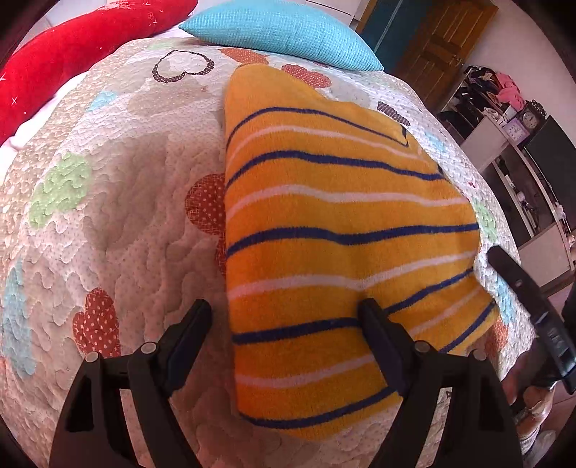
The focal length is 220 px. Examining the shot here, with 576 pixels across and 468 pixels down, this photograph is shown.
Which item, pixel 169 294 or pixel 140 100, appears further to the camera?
pixel 140 100

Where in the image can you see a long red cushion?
(72, 47)

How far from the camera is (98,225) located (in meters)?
0.12

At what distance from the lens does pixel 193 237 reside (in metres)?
0.14

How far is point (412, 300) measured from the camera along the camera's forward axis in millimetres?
107

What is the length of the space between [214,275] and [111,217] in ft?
0.31

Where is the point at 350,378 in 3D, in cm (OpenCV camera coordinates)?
(2.8, 5.9, 7.9)

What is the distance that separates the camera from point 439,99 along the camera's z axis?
5.118 ft

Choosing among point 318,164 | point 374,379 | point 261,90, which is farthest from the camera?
point 261,90

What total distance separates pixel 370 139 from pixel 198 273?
0.14 meters

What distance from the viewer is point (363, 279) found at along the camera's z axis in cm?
9.8

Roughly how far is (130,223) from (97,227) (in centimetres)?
3.0

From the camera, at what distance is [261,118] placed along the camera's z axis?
0.12 m

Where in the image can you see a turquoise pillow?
(281, 32)

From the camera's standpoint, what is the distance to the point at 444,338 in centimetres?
9.8

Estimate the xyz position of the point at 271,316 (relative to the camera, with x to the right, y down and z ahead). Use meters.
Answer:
(-0.005, 0.030, 0.084)

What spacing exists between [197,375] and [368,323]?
94mm

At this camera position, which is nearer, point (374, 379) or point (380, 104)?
point (374, 379)

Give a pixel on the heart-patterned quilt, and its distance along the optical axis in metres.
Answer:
(107, 223), 0.124 metres

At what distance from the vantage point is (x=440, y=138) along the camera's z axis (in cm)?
34.9

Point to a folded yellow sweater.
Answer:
[324,230]
